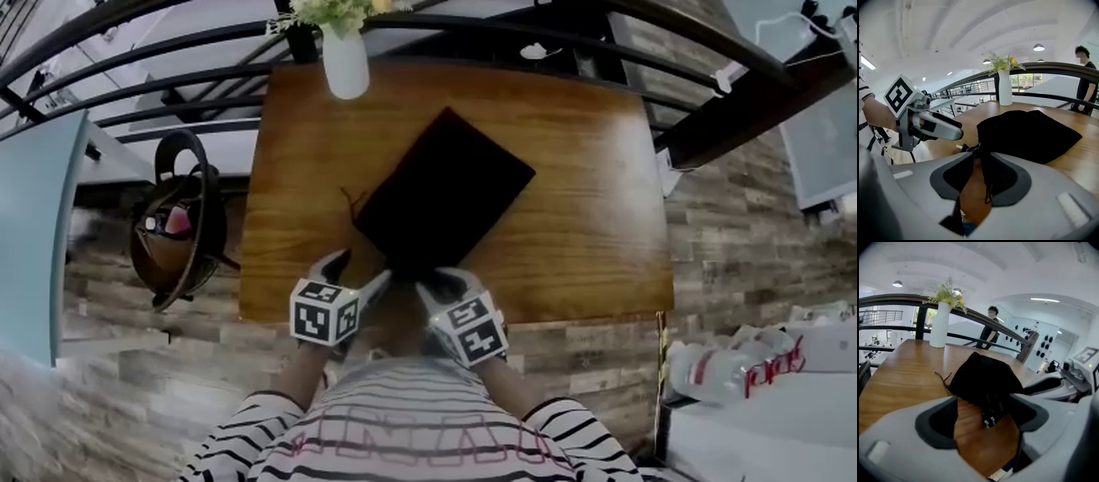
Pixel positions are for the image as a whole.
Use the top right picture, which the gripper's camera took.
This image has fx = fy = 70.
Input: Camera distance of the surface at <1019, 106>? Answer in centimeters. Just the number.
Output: 42.0
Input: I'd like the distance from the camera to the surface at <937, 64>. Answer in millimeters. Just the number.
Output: 3067
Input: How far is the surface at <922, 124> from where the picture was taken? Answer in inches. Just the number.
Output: 4.7
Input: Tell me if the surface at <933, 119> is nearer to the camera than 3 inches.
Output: No.
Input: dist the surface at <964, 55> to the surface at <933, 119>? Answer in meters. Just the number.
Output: 5.319
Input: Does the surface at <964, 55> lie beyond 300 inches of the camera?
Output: No.
